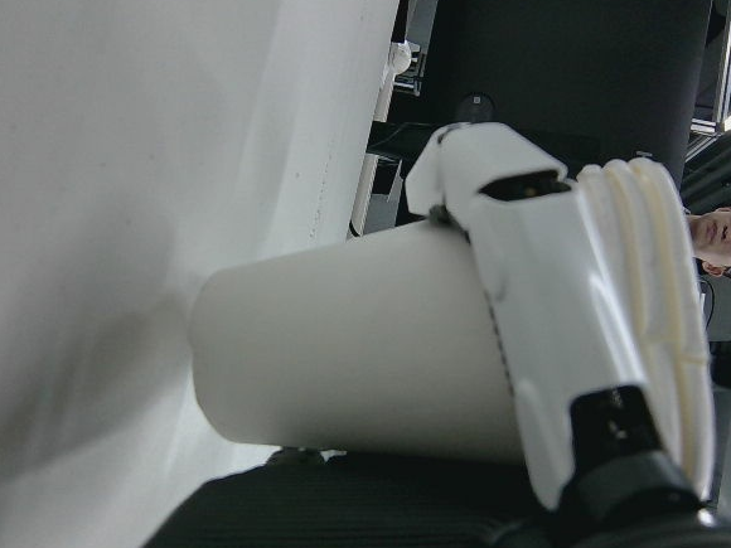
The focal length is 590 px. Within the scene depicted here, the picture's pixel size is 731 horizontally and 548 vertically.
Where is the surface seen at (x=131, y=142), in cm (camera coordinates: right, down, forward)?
(-5.6, -3.1, 14.2)

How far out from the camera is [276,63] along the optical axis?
23.4 centimetres

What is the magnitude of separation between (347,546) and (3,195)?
0.084 metres

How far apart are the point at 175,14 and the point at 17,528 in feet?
0.415

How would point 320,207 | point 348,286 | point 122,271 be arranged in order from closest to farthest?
point 348,286, point 122,271, point 320,207

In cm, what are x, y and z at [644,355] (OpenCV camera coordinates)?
(4.1, 1.2, 8.5)

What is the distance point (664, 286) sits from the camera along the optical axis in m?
0.087

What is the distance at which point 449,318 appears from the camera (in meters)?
0.107

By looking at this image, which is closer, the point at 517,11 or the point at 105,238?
the point at 105,238

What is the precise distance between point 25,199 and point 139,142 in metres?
0.041

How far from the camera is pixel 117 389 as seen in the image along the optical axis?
0.159 m

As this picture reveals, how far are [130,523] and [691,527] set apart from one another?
0.170 meters

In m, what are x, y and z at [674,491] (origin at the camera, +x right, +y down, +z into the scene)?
(0.035, 0.025, 0.065)

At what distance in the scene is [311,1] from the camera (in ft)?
0.872

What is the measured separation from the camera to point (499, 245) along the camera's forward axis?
0.275ft

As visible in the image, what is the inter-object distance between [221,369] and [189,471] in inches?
4.42

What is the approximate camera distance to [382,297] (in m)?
0.115

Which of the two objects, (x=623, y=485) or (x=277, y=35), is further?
(x=277, y=35)

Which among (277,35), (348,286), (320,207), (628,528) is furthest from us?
(320,207)

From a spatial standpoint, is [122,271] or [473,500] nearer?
[473,500]

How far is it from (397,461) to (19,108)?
0.316 feet

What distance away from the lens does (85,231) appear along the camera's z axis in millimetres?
130

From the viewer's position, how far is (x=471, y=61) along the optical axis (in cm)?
70.4
